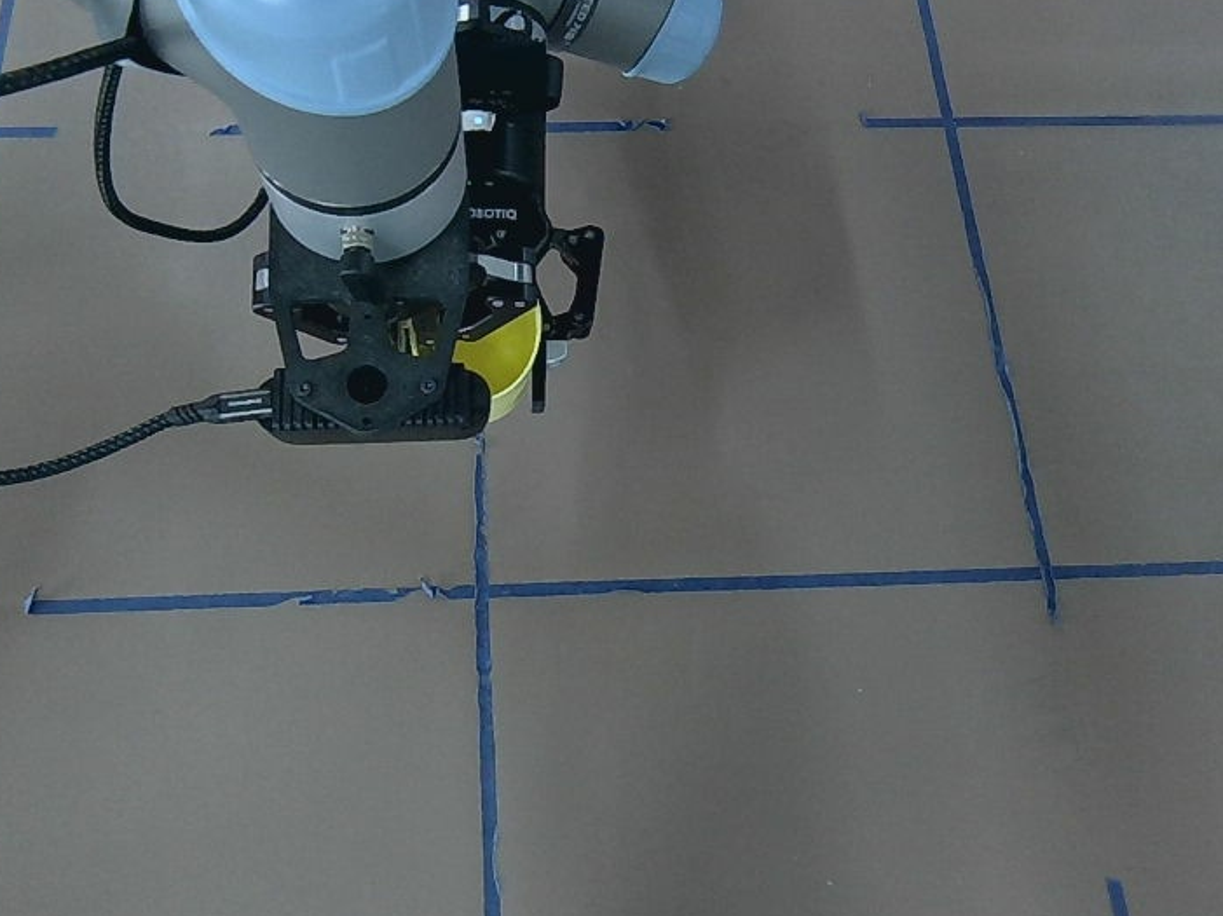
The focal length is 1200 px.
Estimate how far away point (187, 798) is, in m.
0.770
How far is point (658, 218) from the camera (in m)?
0.968
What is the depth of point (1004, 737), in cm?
81.0
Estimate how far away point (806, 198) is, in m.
0.978
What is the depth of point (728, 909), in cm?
75.6
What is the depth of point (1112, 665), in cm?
83.5
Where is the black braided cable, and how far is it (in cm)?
(231, 405), 44.6 cm
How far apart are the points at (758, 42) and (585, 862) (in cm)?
69.8
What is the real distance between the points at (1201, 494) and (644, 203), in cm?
47.5
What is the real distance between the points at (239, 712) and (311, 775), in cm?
6.3
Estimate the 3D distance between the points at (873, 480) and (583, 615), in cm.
23.8
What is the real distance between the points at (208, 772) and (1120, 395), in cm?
71.5
